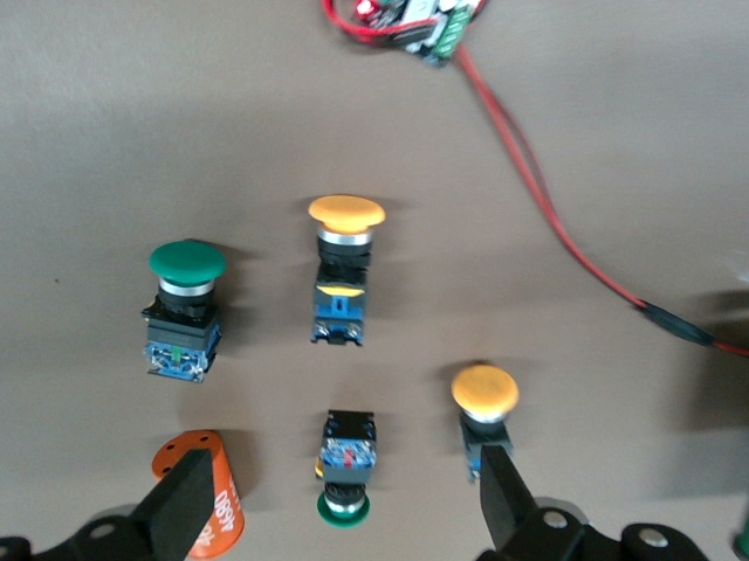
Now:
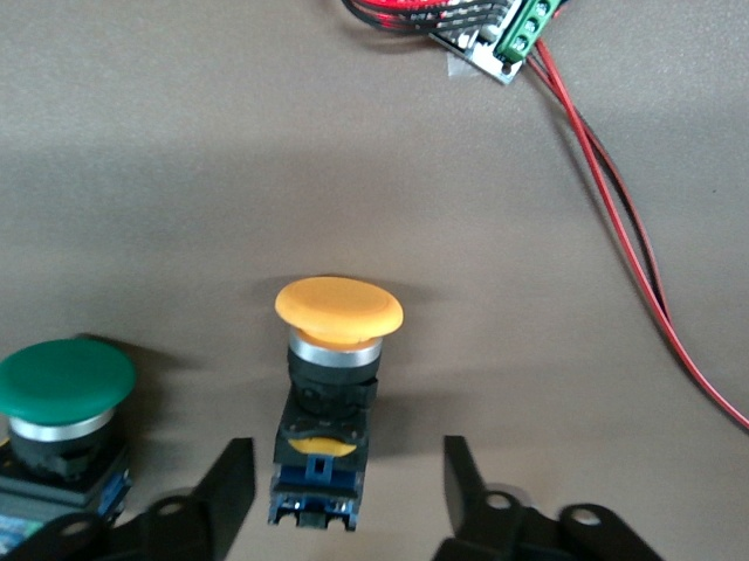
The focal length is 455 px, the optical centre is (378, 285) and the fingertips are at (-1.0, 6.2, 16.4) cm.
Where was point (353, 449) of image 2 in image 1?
[358, 292]
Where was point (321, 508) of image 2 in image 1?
[341, 335]
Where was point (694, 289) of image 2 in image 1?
[570, 193]
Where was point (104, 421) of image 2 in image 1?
[210, 288]
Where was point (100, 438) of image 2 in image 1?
[208, 299]
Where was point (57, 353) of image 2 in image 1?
[178, 248]
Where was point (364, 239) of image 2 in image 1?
[360, 170]
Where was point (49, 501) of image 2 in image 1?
[185, 334]
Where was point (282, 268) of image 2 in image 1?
[310, 191]
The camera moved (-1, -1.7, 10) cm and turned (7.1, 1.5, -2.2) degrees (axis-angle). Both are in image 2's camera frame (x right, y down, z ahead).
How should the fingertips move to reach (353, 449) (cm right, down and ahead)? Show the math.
In image 1: (358, 292)
Lens distortion: small
Corrected for the turn = (358, 292) rotated by (-7.1, -1.5, 2.2) degrees = (344, 348)
Shift in y = 348 - 449 = -101 px
Pixels from centre = 348 - 285 = 63 px
Depth = (focal length * move down - pixels from centre * move ahead) / shift = (455 * (-1.7) - 63 * 10) / (-101) = (-773.5 - 630) / (-101) = -1403.5 / (-101) = 13.9 cm
Right of the camera = (x - centre x) * depth / focal length = (353 - 378) * 13.9 / 455 = -0.8 cm
Down from the camera = (y - centre y) * depth / focal length = (449 - 285) * 13.9 / 455 = 5.0 cm
From the fingertips = (right, down, depth) - fingertips = (-0.8, 5.0, 13.9) - (-1.0, 6.2, 16.4) = (0.2, -1.2, -2.5) cm
Between the fingers? maybe
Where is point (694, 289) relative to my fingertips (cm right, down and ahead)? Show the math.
In image 1: (570, 193)
Lens distortion: small
Corrected for the turn = (570, 193) rotated by (-7.1, -1.5, 2.2) degrees = (555, 258)
Shift in x = 555 - 694 = -139 px
Pixels from centre = 555 - 378 = 177 px
Depth = (focal length * move right - pixels from centre * move ahead) / shift = (455 * (-1) - 177 * 10) / (-139) = (-455 - 1770) / (-139) = -2225 / (-139) = 16.0 cm
Right of the camera ~ 11.3 cm
Down from the camera ~ 0.1 cm
From the fingertips = (right, down, depth) - fingertips = (11.3, 0.1, 16.0) - (-1.0, 6.2, 16.4) = (12.3, -6.1, -0.4) cm
Between the fingers? no
